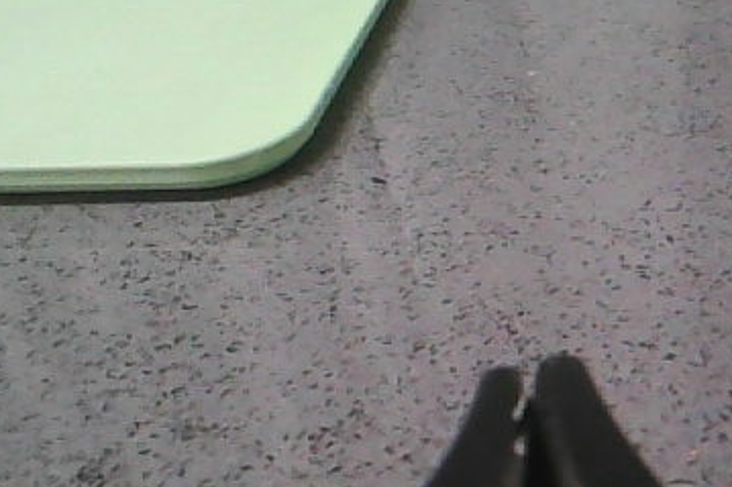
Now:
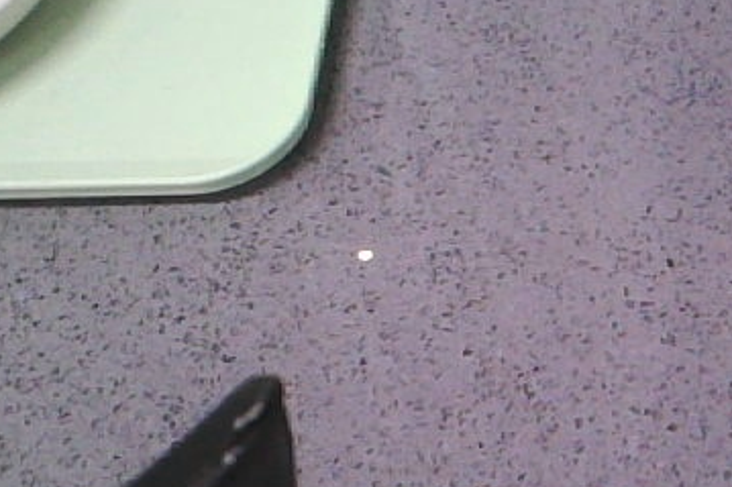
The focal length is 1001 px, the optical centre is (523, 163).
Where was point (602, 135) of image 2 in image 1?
[601, 156]
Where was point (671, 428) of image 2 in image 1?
[669, 357]
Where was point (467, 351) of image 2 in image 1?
[447, 300]
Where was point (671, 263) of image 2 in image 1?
[671, 239]
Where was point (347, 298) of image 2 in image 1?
[325, 264]
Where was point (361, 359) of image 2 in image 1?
[332, 307]
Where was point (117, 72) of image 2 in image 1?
[130, 118]
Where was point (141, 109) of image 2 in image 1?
[147, 139]
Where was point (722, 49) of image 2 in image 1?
[723, 104]
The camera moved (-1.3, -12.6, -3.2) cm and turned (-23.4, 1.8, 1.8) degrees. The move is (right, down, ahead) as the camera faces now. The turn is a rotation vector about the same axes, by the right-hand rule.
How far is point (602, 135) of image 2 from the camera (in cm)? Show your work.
Same point in image 1: (601, 156)
Lens distortion: small
With the camera's turn undone = (601, 156) rotated by (23.4, -1.8, -1.8) degrees = (568, -280)
Shift in y = -280 − 135 = -415 px
Pixels from centre = -280 − 163 = -443 px
Depth = (focal length × move down − pixels from centre × move ahead) / shift = (1001 × (-12.6) − (-443) × (-3.2)) / (-415) = (-12612.6 − 1417.6) / (-415) = -14030.2 / (-415) = 33.8 cm
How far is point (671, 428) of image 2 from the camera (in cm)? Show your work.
Same point in image 1: (669, 357)
Lens distortion: small
With the camera's turn undone = (669, 357) rotated by (23.4, -1.8, -1.8) degrees = (637, -62)
Shift in y = -62 − 428 = -490 px
Pixels from centre = -62 − 163 = -225 px
Depth = (focal length × move down − pixels from centre × move ahead) / shift = (1001 × (-12.6) − (-225) × (-3.2)) / (-490) = (-12612.6 − 720) / (-490) = -13332.6 / (-490) = 27.2 cm
